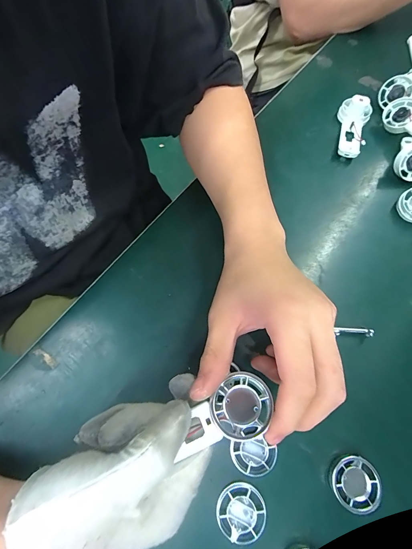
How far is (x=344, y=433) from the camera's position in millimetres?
261

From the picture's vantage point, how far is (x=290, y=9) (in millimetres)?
463

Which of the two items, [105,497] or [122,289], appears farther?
[122,289]

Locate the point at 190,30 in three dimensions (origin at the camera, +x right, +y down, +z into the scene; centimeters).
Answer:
(-1.4, -22.0, 26.0)

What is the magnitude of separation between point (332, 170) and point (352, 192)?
0.038 meters

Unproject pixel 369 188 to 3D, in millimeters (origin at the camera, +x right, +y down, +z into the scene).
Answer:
(207, -109, 365)

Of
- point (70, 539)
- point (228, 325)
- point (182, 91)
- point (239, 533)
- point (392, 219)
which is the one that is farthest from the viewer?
point (392, 219)

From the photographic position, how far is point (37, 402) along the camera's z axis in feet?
0.875

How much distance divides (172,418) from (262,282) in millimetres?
101

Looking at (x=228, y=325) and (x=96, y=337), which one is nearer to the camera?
(x=228, y=325)

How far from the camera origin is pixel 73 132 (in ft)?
0.966

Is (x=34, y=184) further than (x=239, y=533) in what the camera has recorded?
Yes

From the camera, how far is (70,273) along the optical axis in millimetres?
379

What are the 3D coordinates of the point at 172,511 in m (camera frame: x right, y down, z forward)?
(-0.018, 0.131, 0.159)

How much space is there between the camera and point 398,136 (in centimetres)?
38.0

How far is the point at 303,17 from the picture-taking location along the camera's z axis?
0.466m

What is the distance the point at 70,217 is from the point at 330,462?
1.236 ft

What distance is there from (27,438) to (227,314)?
0.707ft

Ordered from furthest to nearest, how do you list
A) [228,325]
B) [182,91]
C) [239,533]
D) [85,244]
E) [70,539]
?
[85,244] > [182,91] > [239,533] > [228,325] > [70,539]

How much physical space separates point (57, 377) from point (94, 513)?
0.162 meters

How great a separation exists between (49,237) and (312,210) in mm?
319

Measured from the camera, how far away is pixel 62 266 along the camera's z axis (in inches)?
14.86

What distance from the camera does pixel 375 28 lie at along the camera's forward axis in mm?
473
